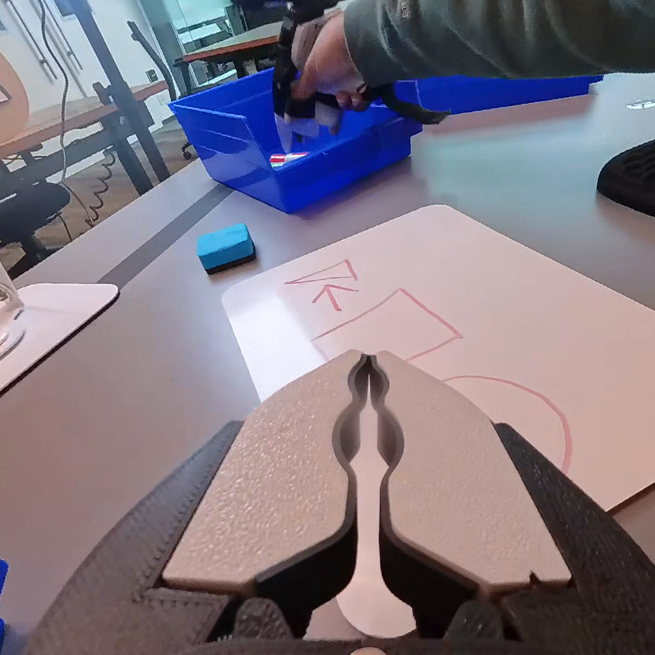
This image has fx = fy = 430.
Prompt: From where this photo was taken, how far away is the point at 445,547? Reply in plain English.
Response: Depth: 6.3 centimetres.

Prompt: Work out how far the point at 515,339 is from the camera's viewpoint. Reply in plain English.
Response: Somewhere near 25.0 centimetres.

Prompt: The point at 12,436 to the point at 373,629, how far? Reply in plain English.
Response: Around 28.6 centimetres, point to point.

